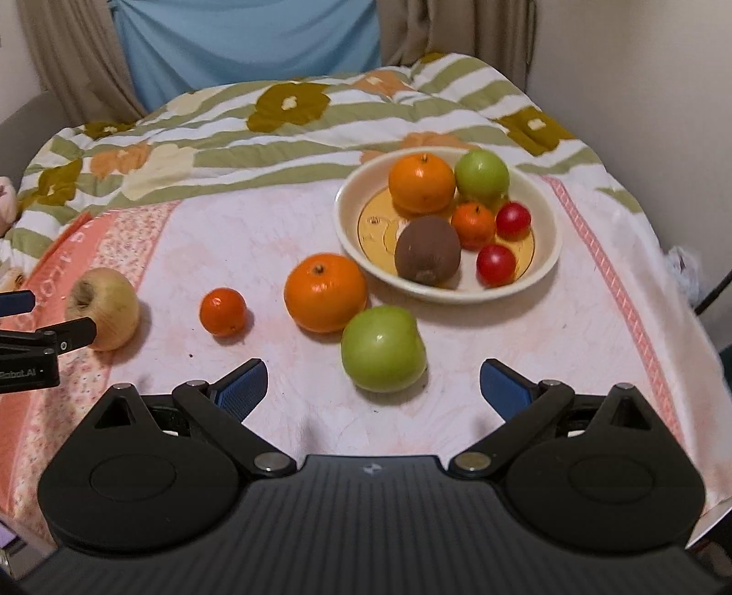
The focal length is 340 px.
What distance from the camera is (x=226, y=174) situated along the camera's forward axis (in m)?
0.735

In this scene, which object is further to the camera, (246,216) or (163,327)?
(246,216)

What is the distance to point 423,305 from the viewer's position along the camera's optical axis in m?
0.256

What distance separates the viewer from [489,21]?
1000 millimetres

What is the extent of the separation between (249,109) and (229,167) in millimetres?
298

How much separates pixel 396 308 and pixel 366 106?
0.747 metres

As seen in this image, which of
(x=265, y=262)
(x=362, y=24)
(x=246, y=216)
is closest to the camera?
(x=265, y=262)

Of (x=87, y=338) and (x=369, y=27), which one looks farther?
(x=369, y=27)

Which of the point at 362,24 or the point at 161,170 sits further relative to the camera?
the point at 362,24

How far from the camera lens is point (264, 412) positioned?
209mm

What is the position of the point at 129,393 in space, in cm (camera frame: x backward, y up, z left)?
(-7.4, -3.1, 6.7)

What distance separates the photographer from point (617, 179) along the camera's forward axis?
828mm

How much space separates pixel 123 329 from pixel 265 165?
0.600m

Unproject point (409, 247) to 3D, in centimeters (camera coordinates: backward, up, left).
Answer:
(-24.5, 2.6, -2.8)

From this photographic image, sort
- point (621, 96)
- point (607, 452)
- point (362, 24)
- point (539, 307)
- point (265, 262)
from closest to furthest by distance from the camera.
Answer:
point (607, 452) → point (539, 307) → point (265, 262) → point (621, 96) → point (362, 24)

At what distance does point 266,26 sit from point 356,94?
0.751 meters

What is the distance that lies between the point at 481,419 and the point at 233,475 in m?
0.184

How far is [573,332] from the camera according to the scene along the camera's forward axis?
0.233 meters

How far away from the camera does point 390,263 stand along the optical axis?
27.8 centimetres

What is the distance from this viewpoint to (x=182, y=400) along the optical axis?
77 mm

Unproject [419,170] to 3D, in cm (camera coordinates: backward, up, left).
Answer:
(-28.6, 9.8, -4.2)

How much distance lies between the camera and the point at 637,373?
20.3 centimetres

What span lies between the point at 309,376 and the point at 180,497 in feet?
0.613
